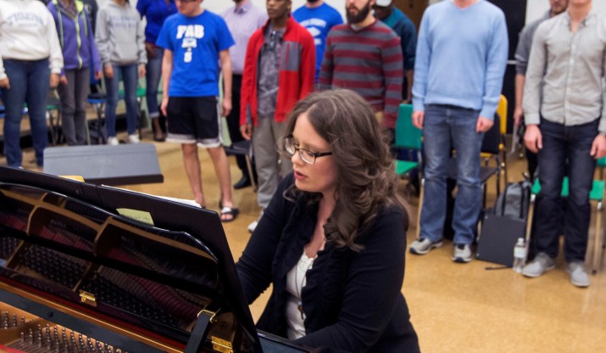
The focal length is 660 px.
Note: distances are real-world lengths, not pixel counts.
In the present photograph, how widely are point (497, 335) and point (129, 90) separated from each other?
4.94 meters

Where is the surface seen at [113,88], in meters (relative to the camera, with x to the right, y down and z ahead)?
(-1.93, -0.90, 6.75)

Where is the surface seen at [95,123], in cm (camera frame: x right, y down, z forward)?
(-236, -60, 750)

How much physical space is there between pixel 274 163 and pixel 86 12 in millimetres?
2932

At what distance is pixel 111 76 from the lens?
665 centimetres

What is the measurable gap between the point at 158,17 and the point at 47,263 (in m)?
5.77

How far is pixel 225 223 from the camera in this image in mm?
4633

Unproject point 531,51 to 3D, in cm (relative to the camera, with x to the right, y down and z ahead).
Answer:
(127, -70, 367)

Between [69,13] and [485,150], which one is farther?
[69,13]

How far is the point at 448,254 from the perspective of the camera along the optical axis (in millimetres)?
4078

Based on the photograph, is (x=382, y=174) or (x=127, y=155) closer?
(x=382, y=174)

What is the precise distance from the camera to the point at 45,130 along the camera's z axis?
573cm

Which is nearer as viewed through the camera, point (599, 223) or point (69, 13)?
point (599, 223)

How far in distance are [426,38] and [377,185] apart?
7.98ft

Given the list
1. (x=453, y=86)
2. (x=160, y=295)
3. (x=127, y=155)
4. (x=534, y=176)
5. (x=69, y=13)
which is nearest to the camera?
(x=160, y=295)

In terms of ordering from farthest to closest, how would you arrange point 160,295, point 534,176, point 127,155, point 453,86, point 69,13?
1. point 69,13
2. point 534,176
3. point 453,86
4. point 127,155
5. point 160,295

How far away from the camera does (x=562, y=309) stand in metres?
3.33

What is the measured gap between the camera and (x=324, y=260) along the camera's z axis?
173 centimetres

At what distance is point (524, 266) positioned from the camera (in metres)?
3.81

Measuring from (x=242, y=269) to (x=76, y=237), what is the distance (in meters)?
0.55

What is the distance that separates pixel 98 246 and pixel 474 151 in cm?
284

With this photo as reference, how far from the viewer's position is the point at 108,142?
270 inches

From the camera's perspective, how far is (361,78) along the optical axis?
13.8 ft
